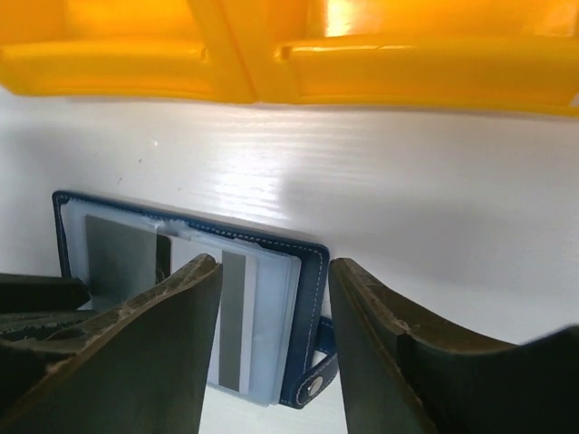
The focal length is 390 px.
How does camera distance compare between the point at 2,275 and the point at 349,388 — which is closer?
the point at 349,388

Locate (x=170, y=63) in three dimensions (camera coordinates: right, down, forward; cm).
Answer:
(-4.3, -5.5, 13.8)

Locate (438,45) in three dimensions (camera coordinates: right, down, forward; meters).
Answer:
(0.043, -0.050, 0.114)

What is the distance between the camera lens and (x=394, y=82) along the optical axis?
130mm

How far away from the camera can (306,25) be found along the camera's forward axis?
0.538 feet

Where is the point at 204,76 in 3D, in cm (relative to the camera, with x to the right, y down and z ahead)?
(-3.1, -5.1, 14.0)

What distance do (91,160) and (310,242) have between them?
0.423 ft

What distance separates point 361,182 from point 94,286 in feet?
0.56

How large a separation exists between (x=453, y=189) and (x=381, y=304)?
0.10 meters

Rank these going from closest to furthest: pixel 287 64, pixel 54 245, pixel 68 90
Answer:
pixel 287 64
pixel 68 90
pixel 54 245

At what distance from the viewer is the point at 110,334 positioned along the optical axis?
2.70 inches

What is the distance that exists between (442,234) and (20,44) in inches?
7.75

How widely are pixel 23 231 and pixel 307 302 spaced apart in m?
0.18

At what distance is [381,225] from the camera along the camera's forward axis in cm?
18.5

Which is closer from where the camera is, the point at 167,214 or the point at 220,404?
the point at 167,214

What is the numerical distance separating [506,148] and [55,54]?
0.608ft

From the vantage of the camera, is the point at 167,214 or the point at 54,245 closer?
the point at 167,214

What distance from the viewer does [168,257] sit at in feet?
0.70

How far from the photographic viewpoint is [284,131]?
7.21 inches

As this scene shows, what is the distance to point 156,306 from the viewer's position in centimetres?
8.9

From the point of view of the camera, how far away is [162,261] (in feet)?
0.70

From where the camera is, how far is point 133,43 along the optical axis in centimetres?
14.0

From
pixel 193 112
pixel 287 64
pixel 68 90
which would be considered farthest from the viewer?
pixel 193 112
